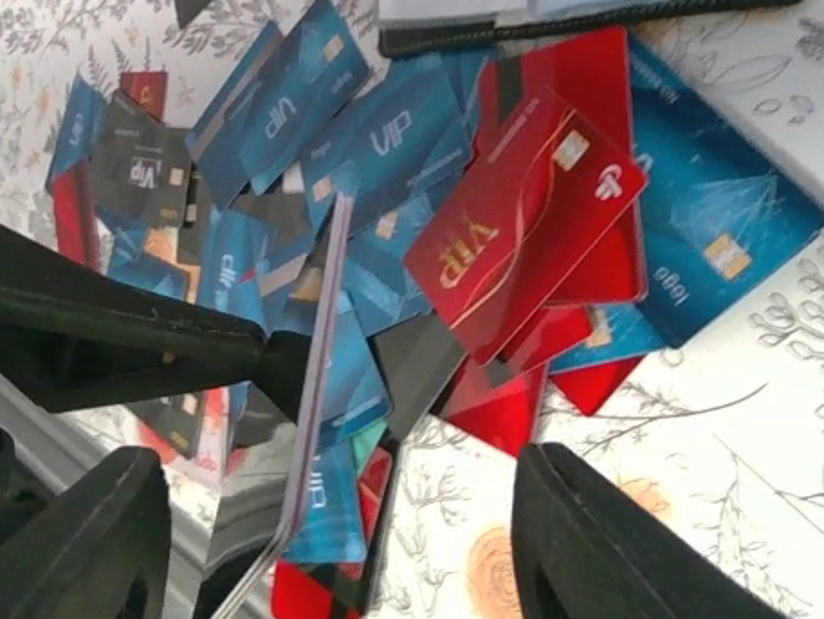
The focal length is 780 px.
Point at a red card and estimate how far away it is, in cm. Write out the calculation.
Pixel: (541, 197)
Endpoints: (442, 318), (596, 128)
Size in the image = sqrt((596 - 442)^2 + (318 - 128)^2) = 245 px
Physical size: about 8.7 cm
Depth = focal length * physical size / size in the image = 780 * 8.7 / 245 = 27.7 cm
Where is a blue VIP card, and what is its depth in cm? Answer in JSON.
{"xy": [312, 76], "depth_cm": 35.3}
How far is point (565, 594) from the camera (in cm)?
7.8
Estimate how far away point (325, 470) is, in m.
0.322
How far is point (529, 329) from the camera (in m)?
0.257
